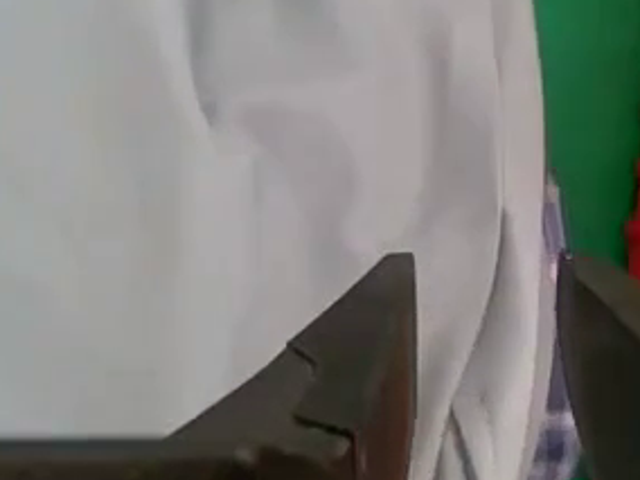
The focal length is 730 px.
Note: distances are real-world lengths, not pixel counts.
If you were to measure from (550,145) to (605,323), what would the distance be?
282 millimetres

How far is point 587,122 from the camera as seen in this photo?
35.5 centimetres

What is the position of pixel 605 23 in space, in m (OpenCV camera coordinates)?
(0.146, -0.111, 0.352)

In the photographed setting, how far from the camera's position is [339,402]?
65 mm

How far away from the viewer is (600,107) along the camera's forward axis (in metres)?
0.36

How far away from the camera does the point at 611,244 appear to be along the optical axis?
37.0cm

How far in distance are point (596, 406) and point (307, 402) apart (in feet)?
0.14

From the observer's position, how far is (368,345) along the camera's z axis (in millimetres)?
75

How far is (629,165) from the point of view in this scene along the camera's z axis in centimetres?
37.0

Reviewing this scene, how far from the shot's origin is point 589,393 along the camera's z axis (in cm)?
8.9

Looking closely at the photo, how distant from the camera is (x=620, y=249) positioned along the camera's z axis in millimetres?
374

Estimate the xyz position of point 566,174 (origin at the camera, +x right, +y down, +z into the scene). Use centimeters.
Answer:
(12.4, -3.3, 35.3)

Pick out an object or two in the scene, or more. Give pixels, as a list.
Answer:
- grey-blue cloth (485, 312)
